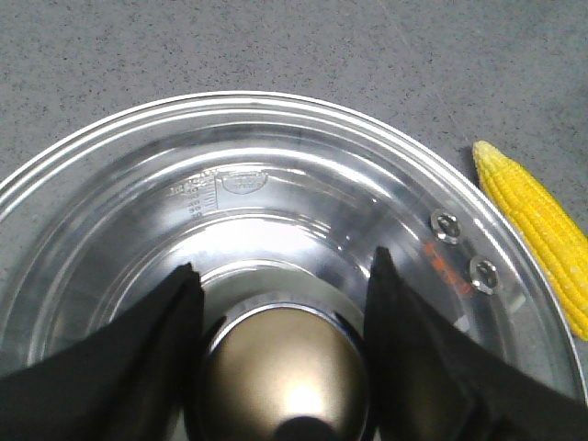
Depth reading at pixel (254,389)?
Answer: 96mm
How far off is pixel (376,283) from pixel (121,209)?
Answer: 119mm
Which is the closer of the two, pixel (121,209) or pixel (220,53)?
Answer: pixel (121,209)
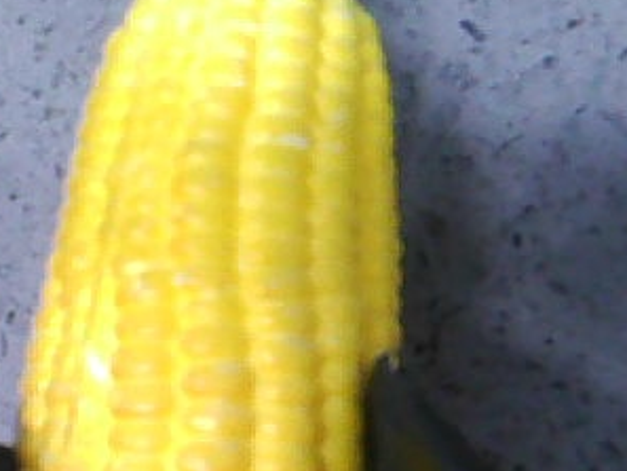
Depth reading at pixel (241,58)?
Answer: 124mm
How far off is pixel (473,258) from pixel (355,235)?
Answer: 41mm
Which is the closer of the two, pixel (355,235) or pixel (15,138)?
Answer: pixel (355,235)
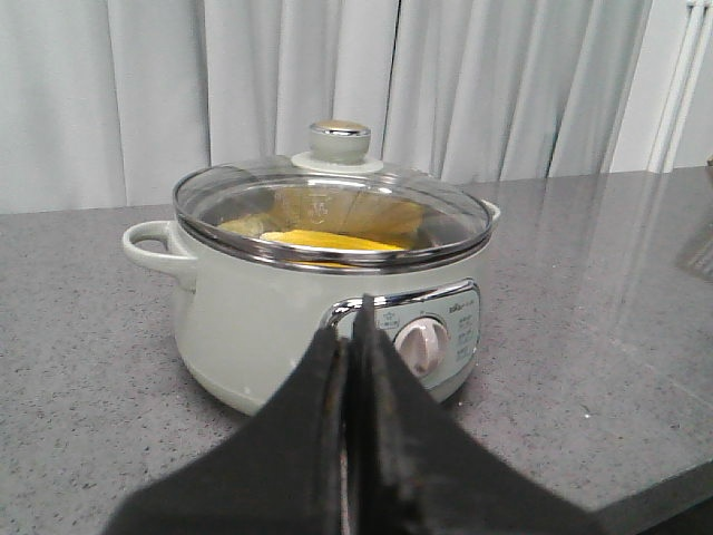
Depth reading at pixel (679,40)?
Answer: 1117mm
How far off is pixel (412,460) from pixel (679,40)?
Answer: 1307mm
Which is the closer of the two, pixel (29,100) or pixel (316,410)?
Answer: pixel (316,410)
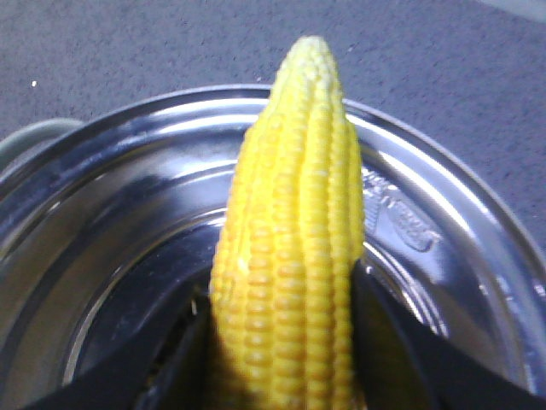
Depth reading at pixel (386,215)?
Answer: 195mm
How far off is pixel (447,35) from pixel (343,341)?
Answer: 409mm
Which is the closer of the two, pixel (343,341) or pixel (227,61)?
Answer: pixel (343,341)
